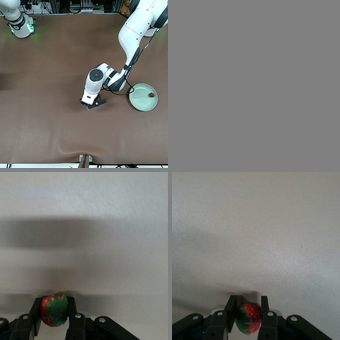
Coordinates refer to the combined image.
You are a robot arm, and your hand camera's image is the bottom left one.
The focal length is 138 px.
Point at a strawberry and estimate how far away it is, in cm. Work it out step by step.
Pixel: (53, 310)
Endpoints: (53, 295), (55, 326)
Span in pixels = √((55 − 53)² + (326 − 295)²) = 31 px
Real span ≈ 3.0 cm
Distance = focal length × real span / span in pixels = 138 × 3.0 / 31 = 13.4 cm
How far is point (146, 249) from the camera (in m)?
0.13
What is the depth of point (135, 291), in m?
0.14
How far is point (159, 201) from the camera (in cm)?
12.1
